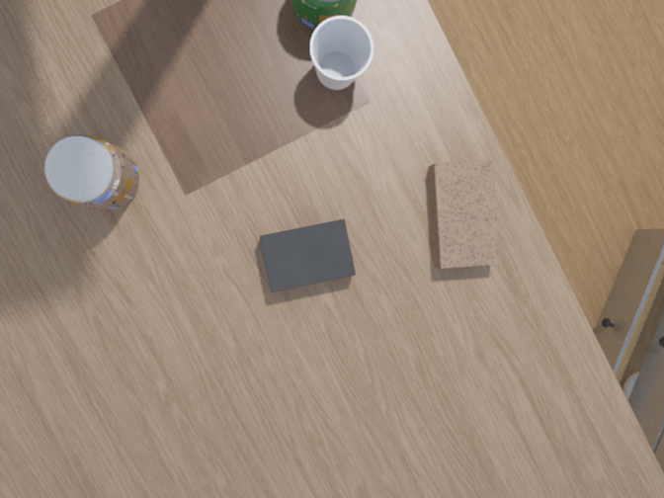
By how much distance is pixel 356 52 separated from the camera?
26.89 inches

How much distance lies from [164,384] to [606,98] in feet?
4.98

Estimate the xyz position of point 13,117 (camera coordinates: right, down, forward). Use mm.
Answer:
(-400, -165, 684)

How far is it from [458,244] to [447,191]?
69mm

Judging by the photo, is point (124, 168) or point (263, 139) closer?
point (124, 168)

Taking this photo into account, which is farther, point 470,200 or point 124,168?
point 470,200

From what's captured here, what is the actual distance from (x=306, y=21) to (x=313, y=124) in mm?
127

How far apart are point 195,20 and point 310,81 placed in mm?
165

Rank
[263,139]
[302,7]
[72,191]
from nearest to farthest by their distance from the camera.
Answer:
[72,191], [302,7], [263,139]

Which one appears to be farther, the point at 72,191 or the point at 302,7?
the point at 302,7

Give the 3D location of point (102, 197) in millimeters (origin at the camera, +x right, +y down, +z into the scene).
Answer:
(-257, -58, 613)

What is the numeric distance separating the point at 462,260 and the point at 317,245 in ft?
0.60

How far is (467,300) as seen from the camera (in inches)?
28.67

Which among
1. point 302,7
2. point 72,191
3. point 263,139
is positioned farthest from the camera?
point 263,139

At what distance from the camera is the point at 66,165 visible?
594 mm

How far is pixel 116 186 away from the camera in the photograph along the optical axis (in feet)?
2.02

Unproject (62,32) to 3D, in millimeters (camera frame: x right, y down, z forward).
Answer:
(-338, -273, 686)

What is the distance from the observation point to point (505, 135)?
1618 millimetres

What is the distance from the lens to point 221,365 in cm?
70.7

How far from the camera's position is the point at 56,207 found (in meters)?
0.69

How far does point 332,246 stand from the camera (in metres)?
0.68

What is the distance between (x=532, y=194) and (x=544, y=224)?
9.8 centimetres

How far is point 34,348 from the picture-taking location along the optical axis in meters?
0.69
